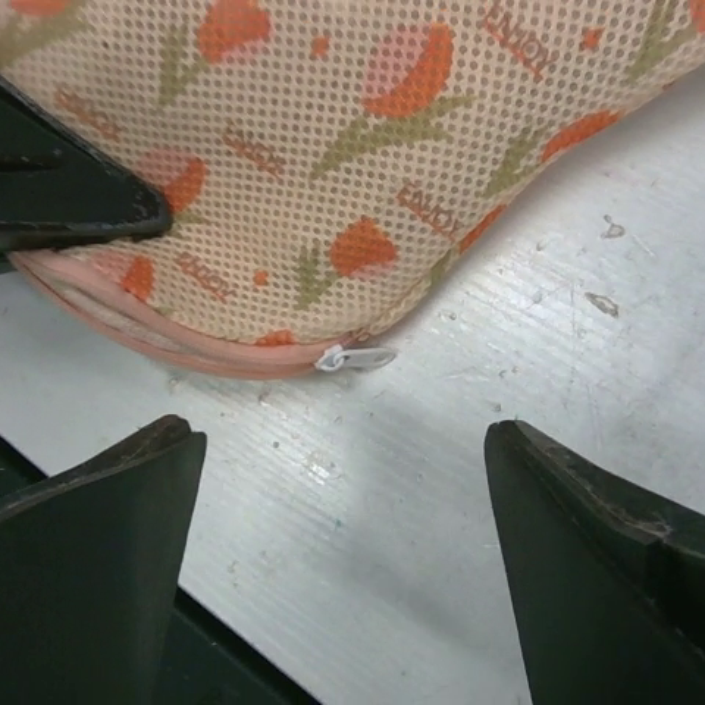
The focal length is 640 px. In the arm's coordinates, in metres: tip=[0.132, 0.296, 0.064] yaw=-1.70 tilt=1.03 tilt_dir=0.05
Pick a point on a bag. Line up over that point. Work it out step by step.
Bag: pixel (338, 125)
Going straight down, the gripper lands at: (402, 430)
Offset right in the image ≈ -0.010 m
Offset up in the image ≈ 0.090 m
Image right, in the arm's axes = (cos(yaw), sin(yaw)) = (cos(-1.70), sin(-1.70)) = (-0.129, -0.992)
Image up, in the arm's axes = (-sin(yaw), cos(yaw)) = (0.992, -0.129)
Move = offset right · image right + offset up · image up = -0.010 · (-0.129, -0.992) + 0.090 · (0.992, -0.129) = (0.091, -0.002) m
Target = tip + move = (0.132, 0.296) + (0.091, -0.002) = (0.223, 0.294) m
Length of the move = √(0.091² + (-0.002)²) = 0.091 m
Lined up to begin with (within 0.02 m)? 0.091 ≥ 0.02, so no
